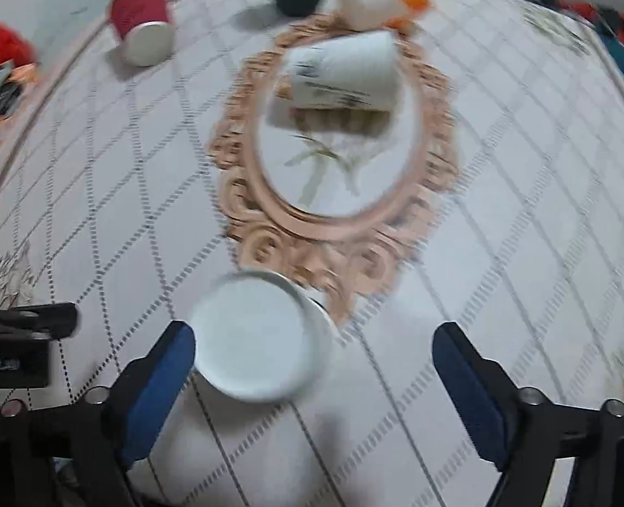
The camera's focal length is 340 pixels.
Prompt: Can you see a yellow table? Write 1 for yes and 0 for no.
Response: 0

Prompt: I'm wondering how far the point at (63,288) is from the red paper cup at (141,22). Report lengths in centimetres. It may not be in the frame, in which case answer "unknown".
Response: 31.4 cm

